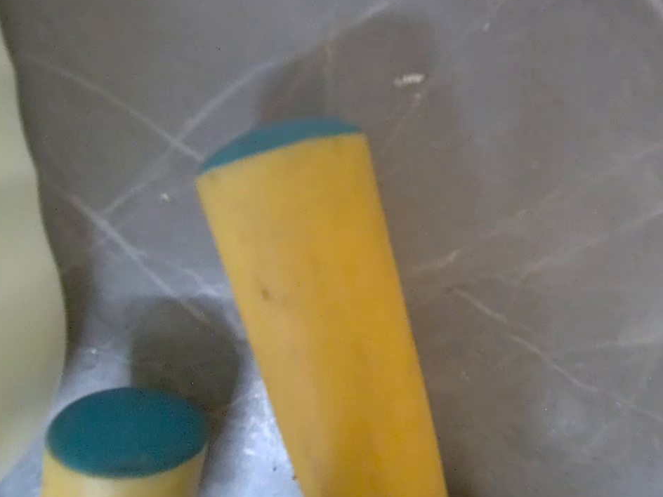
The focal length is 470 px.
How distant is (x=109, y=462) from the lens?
0.080 m

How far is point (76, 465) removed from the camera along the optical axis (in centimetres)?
7.9

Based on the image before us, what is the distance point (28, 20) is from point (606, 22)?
9.4 cm

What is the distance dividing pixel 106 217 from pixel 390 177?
0.172ft

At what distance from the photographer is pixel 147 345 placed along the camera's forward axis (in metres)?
0.099

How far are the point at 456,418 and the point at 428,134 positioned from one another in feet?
0.172

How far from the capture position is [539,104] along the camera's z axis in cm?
7.7

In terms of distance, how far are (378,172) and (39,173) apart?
61mm

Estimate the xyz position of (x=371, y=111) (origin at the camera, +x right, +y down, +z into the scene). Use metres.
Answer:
(0.008, -0.022, 0.082)

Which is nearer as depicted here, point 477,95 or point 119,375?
point 477,95

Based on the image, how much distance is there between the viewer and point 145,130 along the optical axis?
0.088m

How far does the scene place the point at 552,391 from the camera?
0.289 ft

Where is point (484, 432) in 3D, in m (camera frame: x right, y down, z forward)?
(0.032, 0.035, 0.092)

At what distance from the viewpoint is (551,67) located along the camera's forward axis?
75 mm

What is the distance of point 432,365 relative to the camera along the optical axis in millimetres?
91

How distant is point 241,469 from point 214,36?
0.260 feet

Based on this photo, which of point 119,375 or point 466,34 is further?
point 119,375

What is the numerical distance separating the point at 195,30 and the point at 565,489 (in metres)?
0.108

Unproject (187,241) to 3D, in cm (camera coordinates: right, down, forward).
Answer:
(-2.6, -0.1, 9.2)

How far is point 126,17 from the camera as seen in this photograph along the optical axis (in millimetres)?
84
